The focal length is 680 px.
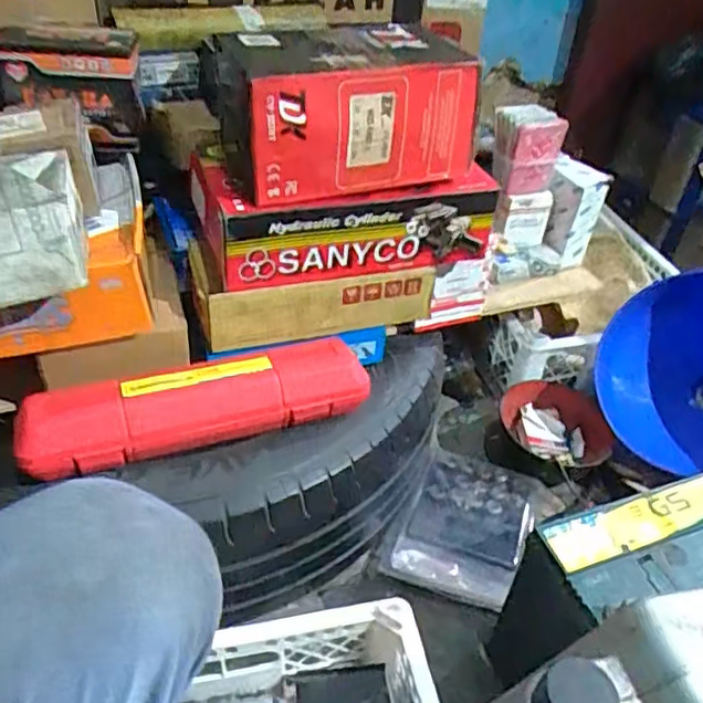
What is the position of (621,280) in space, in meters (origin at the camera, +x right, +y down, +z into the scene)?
(0.404, -0.107, 1.020)

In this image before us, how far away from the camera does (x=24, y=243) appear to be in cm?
46.6

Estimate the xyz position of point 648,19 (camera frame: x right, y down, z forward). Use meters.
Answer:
(0.452, -0.506, 1.039)

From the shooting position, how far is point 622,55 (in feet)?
3.505

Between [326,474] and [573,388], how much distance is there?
1.562 feet

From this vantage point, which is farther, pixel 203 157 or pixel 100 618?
pixel 203 157

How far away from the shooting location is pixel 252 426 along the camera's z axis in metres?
0.592

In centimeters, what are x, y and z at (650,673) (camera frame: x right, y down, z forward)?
(16.7, 18.0, 38.1)

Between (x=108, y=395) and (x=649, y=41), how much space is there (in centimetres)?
99.9

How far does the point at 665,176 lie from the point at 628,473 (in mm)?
544

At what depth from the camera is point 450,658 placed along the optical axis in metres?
0.698

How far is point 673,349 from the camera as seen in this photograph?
0.875 metres

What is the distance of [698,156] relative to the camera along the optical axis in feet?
3.367

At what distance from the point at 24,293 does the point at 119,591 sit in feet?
0.876

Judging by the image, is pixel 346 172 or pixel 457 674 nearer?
pixel 346 172

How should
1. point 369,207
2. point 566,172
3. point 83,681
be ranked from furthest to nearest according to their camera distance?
point 566,172 → point 369,207 → point 83,681

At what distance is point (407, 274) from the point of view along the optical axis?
640 mm

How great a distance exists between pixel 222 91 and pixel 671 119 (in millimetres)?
708

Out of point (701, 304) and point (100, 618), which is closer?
point (100, 618)

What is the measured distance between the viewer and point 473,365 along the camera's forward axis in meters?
1.007

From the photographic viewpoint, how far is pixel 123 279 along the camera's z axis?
21.05 inches

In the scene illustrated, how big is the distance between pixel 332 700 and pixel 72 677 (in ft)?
1.136

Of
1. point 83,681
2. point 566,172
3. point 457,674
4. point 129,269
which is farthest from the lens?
point 566,172
